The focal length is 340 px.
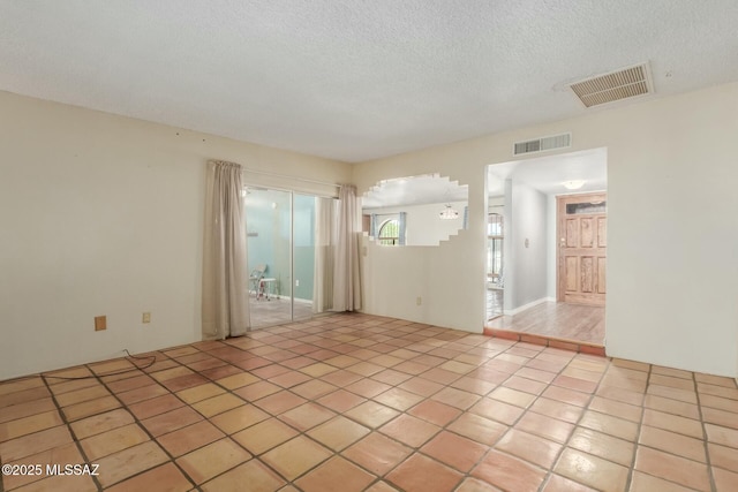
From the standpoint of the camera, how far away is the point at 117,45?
2383 mm

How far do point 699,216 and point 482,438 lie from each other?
9.58 ft

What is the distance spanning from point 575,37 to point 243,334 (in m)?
4.48

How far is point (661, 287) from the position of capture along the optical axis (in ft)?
10.8

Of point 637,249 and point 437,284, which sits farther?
point 437,284

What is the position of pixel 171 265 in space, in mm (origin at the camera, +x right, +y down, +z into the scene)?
(-2282, 226, 3979)

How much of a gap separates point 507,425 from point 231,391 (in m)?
2.05

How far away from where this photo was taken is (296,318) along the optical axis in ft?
17.6

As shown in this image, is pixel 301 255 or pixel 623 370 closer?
pixel 623 370

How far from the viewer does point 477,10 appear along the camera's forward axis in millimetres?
2023

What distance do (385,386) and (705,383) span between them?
269 centimetres

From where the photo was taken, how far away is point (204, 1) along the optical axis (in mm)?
1940

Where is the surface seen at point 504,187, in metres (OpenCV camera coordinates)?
(2.29, -0.99, 5.83)

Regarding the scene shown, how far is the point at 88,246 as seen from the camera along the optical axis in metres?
3.44

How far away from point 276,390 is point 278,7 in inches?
104

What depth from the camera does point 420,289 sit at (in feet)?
16.9

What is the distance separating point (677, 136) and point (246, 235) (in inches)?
187

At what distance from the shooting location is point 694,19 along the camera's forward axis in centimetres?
209

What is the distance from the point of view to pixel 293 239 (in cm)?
527

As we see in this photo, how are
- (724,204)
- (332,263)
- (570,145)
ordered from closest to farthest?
(724,204)
(570,145)
(332,263)

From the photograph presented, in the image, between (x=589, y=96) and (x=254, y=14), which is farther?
(x=589, y=96)

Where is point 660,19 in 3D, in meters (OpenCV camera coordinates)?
(1.77, -1.38, 2.09)

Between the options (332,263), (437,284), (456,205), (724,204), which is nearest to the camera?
(724,204)
